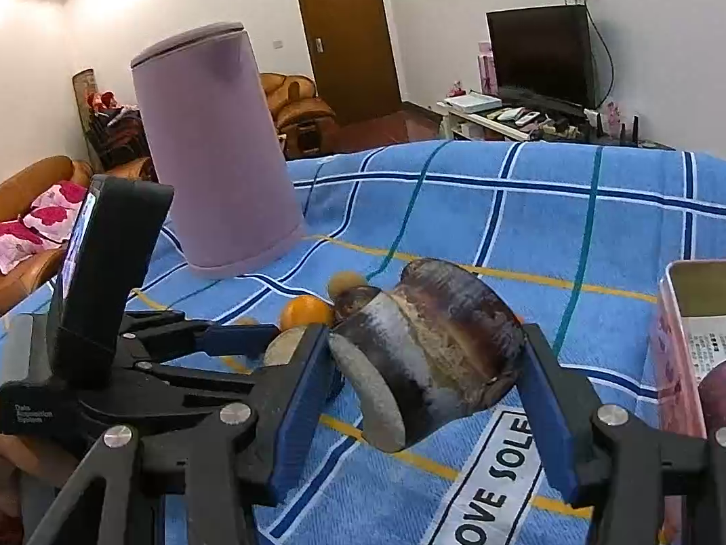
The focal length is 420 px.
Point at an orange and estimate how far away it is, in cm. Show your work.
Pixel: (304, 310)
Edges: (280, 314), (332, 308)
Size in the image = √((332 − 280)² + (314 − 308)²) = 52 px
Real size ≈ 3.4 cm
Depth = focal length × real size / size in the image = 420 × 3.4 / 52 = 27.5 cm
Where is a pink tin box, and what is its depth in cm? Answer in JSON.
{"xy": [695, 289], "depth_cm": 20.9}
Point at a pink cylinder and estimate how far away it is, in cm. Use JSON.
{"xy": [236, 215], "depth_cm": 36.0}
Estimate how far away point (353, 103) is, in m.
4.41
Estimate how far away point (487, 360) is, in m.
0.10
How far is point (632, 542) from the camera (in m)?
0.04
